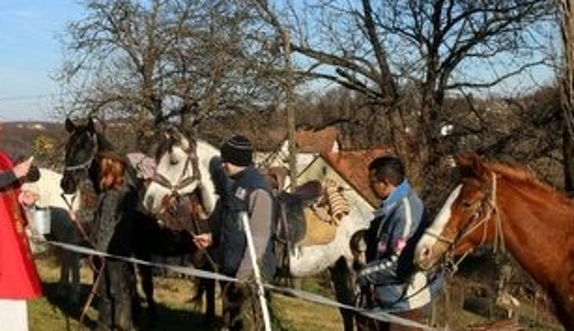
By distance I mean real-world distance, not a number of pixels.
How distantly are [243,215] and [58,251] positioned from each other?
22.8 feet

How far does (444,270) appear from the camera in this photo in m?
5.53

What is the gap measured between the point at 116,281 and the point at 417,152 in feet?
72.4

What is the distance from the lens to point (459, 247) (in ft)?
17.9

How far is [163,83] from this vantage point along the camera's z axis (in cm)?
2786

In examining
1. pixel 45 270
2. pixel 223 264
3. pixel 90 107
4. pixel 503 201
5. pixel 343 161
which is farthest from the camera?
pixel 343 161

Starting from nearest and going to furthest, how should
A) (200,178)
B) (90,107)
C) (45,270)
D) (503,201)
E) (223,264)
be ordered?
1. (503,201)
2. (223,264)
3. (200,178)
4. (45,270)
5. (90,107)

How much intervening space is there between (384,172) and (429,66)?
2595 centimetres

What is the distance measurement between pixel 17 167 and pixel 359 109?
84.9 ft

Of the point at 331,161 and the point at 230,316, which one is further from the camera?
the point at 331,161

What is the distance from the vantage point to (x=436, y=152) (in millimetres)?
29353

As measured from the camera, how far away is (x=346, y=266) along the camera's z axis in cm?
912

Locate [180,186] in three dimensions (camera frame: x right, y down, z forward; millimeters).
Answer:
(-1120, 217, 8771)

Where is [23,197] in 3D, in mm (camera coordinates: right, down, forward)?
(-2238, 270, 7164)

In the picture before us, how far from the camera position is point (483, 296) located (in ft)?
90.2

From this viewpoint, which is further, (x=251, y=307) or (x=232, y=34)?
(x=232, y=34)

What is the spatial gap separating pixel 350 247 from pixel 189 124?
17822 mm

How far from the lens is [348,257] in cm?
901

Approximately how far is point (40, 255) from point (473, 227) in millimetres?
10426

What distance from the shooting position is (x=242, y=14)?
3022cm

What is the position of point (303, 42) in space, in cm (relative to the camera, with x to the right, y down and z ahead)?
(67, -479, 3175)

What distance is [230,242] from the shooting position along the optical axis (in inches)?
254

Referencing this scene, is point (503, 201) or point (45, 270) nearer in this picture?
point (503, 201)
